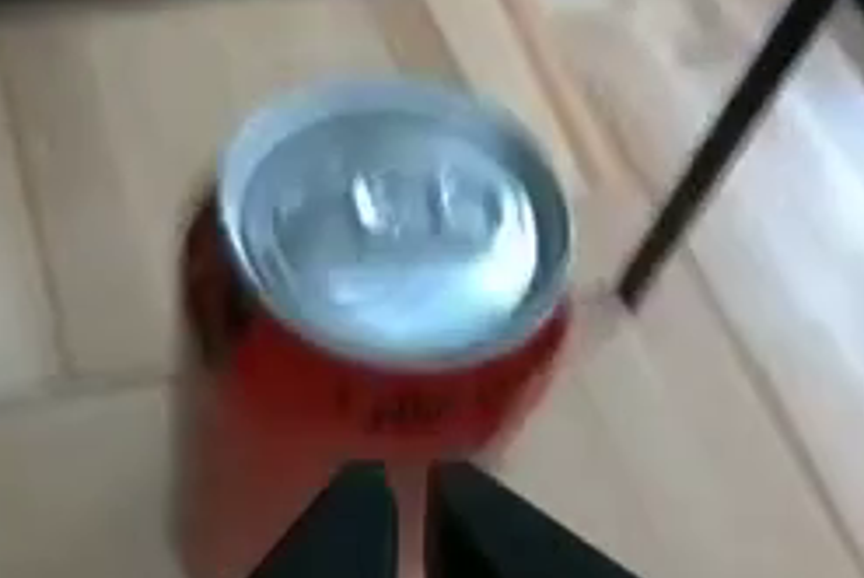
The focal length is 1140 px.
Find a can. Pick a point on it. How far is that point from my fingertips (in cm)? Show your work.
Where the fingertips would meet: at (431, 518), depth ≈ 10.9 cm
Can: at (379, 225), depth ≈ 16.6 cm
Forward = object depth − fingertip depth = 16.6 − 10.9 = 5.7 cm
Right of the fingertips ≈ -0.2 cm
Down from the fingertips ≈ -3.3 cm
Distance = √(forward² + right² + down²) = √(5.7² + (-0.2)² + (-3.3)²) = 6.6 cm
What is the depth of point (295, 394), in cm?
16.0
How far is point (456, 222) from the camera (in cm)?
16.9
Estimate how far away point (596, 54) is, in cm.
44.0
